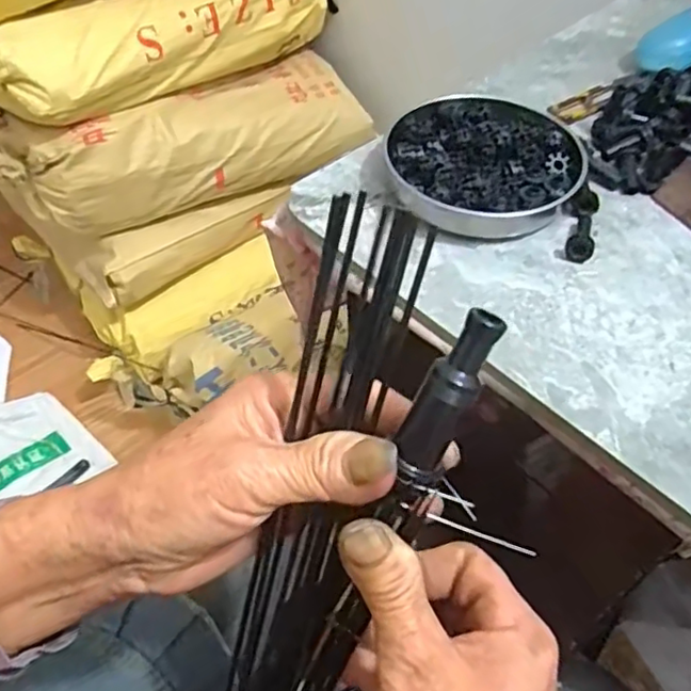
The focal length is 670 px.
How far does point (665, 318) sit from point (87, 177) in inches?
35.09

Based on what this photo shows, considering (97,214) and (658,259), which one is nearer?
(658,259)

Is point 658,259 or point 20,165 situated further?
point 20,165

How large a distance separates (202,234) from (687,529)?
3.362ft

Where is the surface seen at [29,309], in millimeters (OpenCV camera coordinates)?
(-733, -83, 1551)

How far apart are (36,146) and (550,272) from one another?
0.854 metres

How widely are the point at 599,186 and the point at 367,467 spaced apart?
0.355 metres

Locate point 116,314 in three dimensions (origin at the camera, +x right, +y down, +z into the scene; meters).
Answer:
(-0.407, -0.056, 1.189)

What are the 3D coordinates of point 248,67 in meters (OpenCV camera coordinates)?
(-0.176, -0.506, 1.218)

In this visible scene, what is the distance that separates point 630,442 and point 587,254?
0.139m

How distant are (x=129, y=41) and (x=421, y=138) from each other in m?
0.687

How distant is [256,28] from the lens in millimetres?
1146

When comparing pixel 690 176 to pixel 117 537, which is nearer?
pixel 117 537

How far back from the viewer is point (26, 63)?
0.929m

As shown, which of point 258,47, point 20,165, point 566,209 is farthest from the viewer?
point 258,47

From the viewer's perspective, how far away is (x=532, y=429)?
102.8 centimetres

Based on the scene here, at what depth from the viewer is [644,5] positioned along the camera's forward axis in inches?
26.69

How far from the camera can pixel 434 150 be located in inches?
19.27

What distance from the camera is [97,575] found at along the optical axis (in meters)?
0.248

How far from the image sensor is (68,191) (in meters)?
1.032

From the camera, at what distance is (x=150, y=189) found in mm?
1114

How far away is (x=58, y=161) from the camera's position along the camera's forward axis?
3.321ft

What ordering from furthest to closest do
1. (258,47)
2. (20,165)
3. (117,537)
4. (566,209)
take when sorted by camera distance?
(258,47) > (20,165) > (566,209) > (117,537)
